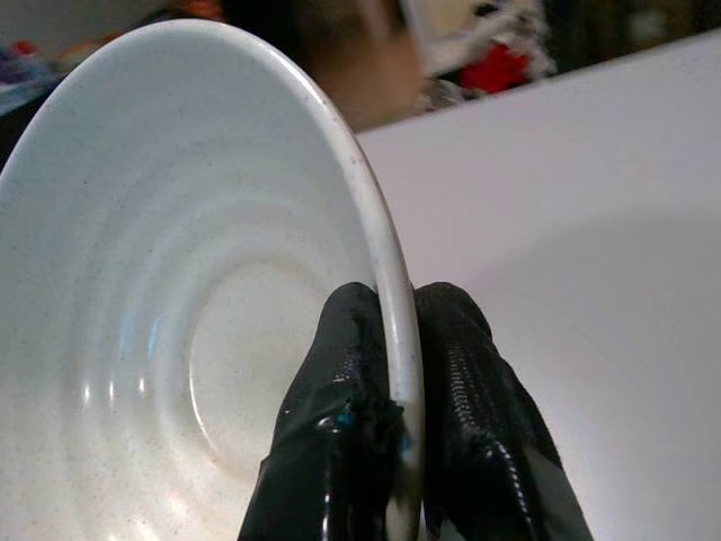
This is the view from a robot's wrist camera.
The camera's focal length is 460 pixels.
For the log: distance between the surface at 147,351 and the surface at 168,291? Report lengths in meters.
0.023 meters

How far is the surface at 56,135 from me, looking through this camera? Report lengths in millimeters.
139 millimeters

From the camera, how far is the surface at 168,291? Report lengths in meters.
0.154 meters

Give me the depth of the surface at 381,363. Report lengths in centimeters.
6.6 centimeters

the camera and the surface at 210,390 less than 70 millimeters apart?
No

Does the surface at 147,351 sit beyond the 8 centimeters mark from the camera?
Yes

